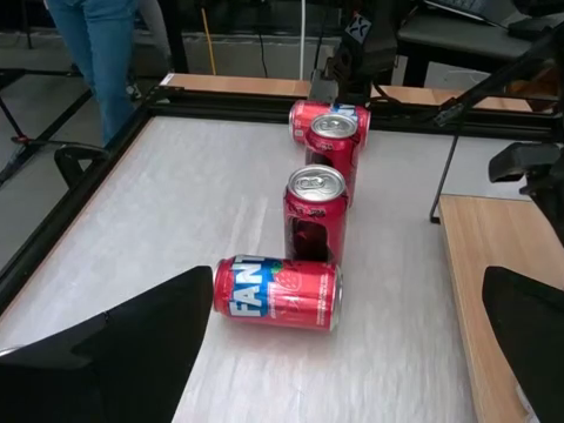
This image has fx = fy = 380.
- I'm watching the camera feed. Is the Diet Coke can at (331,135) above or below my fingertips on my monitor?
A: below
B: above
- B: above
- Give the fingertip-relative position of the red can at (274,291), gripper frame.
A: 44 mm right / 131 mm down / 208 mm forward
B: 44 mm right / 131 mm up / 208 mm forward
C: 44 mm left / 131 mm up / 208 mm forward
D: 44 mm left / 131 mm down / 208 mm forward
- D: 44 mm left / 131 mm down / 208 mm forward
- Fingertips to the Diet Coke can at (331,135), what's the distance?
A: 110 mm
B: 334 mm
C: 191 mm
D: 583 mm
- B: 334 mm
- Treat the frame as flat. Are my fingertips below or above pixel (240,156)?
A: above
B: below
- B: below
